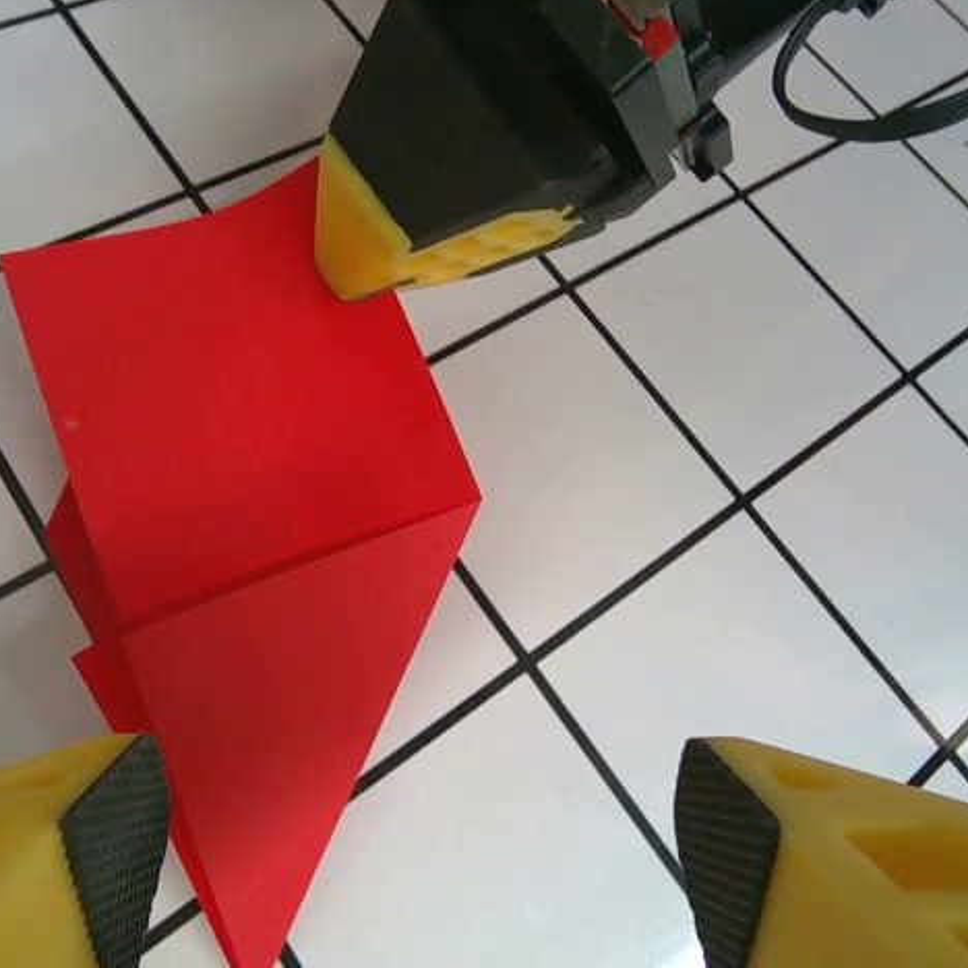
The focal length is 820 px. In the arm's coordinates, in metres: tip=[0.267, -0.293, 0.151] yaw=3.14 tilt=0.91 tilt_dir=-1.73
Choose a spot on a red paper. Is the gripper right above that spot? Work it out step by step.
Red paper: at (269, 503)
Going straight down, the gripper lands at: (319, 816)
Error right in the picture ≈ -0.018 m
Error up in the picture ≈ 0.074 m
Picture right, in the arm's axes = (cos(yaw), sin(yaw)) = (cos(3.14), sin(3.14)) = (-1.000, 0.002)
Picture up, in the arm's axes = (-sin(yaw), cos(yaw)) = (-0.002, -1.000)
Move = error right × picture right + error up × picture up = -0.018 × (-1.000, 0.002) + 0.074 × (-0.002, -1.000) = (0.018, -0.074) m
Goal = tip + move = (0.267, -0.293) + (0.018, -0.074) = (0.285, -0.367) m
Length of the move = √(0.018² + (-0.074)²) = 0.076 m
Lined up (within 0.02 m)? 0.076 ≥ 0.02, so no
